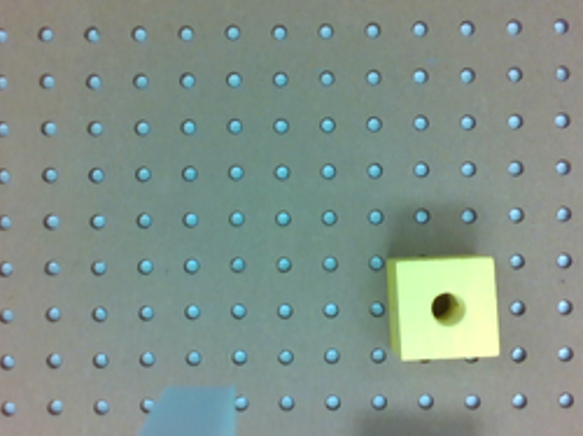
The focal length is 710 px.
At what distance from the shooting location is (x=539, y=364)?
0.394 m

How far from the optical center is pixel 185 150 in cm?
38.8

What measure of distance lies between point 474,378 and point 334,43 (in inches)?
7.77

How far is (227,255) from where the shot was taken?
389mm

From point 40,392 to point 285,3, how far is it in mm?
249

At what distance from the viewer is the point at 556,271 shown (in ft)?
1.293

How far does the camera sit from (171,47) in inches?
15.23

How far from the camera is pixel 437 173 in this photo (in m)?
0.392

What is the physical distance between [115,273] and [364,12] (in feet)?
0.642

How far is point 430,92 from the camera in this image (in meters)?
0.391

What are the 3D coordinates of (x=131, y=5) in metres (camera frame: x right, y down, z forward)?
(-0.086, -0.114, 0.386)

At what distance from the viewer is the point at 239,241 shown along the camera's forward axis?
38.9cm

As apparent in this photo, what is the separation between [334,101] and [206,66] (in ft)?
0.237

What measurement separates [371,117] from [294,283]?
99 millimetres

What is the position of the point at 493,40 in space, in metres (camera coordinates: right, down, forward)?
(0.108, -0.095, 0.392)

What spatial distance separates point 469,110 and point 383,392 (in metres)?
0.160

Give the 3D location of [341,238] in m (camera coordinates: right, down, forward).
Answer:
(0.027, 0.011, 0.390)

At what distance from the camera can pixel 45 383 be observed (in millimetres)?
387
